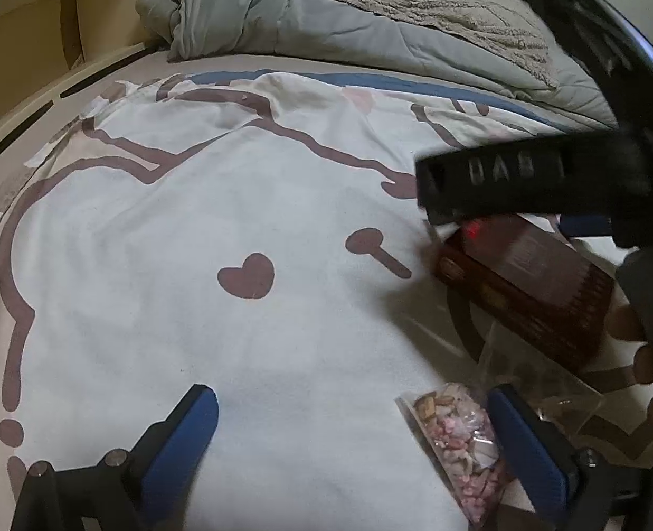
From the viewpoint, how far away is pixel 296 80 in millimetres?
230

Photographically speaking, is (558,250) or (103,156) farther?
(103,156)

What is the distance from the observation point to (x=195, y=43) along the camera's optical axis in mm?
418

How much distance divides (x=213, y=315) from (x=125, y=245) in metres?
0.063

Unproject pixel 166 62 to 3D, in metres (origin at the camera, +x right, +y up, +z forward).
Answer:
(-0.290, 0.370, 0.446)

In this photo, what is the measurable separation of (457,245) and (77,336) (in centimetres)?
16.4

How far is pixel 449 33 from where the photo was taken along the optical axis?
17.16 inches

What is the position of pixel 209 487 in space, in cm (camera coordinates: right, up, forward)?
(-3.7, -6.6, 7.7)

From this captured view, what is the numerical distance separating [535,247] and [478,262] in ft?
0.120

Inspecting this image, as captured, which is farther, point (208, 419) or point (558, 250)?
point (558, 250)

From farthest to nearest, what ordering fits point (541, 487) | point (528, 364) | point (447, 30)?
point (447, 30)
point (528, 364)
point (541, 487)

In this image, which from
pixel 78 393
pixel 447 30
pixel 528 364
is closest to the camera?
pixel 78 393

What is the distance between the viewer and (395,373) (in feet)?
0.363

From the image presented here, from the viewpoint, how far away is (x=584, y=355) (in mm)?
96

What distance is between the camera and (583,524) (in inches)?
1.30

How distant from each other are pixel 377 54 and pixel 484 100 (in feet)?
0.824

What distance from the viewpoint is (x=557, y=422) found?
0.303ft

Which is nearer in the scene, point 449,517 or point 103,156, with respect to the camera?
point 449,517

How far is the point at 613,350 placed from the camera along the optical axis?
0.113 meters

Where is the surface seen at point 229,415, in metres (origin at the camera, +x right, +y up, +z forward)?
(-0.033, -0.048, 0.096)

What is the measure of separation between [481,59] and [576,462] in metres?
0.605

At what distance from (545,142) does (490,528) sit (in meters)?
0.119

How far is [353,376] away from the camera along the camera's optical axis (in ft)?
0.360
